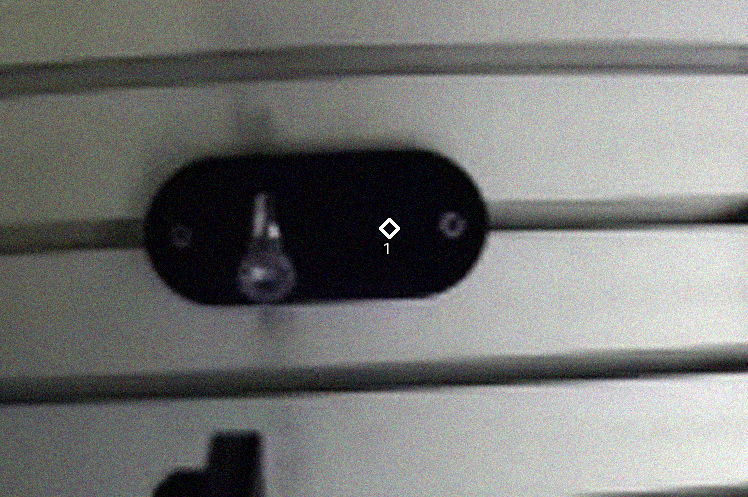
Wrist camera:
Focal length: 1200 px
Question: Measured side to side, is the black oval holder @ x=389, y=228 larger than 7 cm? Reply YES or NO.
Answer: NO

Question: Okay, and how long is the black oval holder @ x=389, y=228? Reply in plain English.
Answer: I'd guess 10.5 cm.

